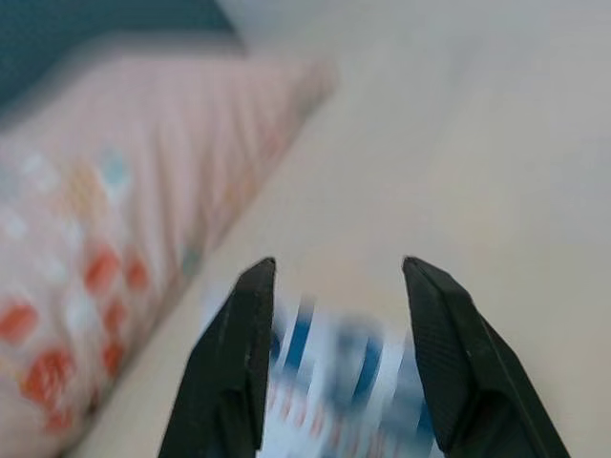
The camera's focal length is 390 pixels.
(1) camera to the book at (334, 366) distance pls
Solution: about 17.9 cm
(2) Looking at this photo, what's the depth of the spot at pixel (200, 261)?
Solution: about 34.6 cm
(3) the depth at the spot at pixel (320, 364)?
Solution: about 18.2 cm
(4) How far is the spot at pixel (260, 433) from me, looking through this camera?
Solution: about 7.7 cm
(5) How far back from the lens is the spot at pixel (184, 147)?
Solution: about 38.8 cm
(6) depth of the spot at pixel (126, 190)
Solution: about 35.4 cm
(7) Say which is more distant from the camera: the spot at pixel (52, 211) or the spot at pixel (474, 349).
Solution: the spot at pixel (52, 211)
